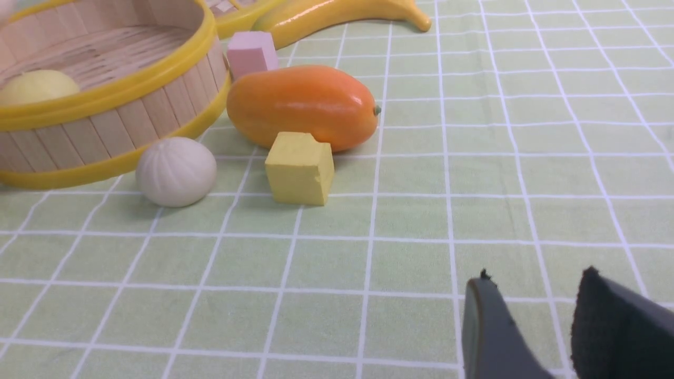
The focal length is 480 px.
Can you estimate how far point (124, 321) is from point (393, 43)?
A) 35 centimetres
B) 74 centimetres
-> A
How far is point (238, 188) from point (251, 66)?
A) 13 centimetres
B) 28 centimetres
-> A
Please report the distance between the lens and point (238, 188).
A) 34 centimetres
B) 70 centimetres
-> A
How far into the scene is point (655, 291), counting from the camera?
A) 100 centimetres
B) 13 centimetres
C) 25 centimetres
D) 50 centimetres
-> C
